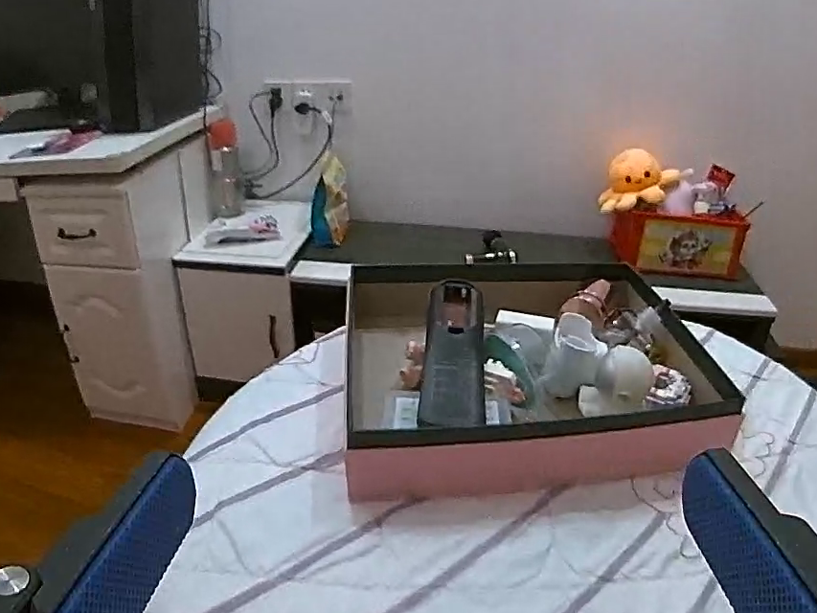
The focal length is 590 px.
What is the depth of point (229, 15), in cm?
142.6
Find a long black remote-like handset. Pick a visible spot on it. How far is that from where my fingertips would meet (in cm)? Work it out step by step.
Where the fingertips would meet: pixel (431, 436), depth ~ 13.1 cm
Long black remote-like handset: pixel (455, 321), depth ~ 44.8 cm
Forward = object depth - fingertip depth = 44.8 - 13.1 = 31.7 cm
Right of the fingertips ~ 1.8 cm
Down from the fingertips ~ -0.5 cm
Straight-line distance = sqrt(forward**2 + right**2 + down**2) = sqrt(31.7**2 + 1.8**2 + (-0.5)**2) = 31.8 cm
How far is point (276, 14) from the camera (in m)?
1.420
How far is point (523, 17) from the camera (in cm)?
137.7
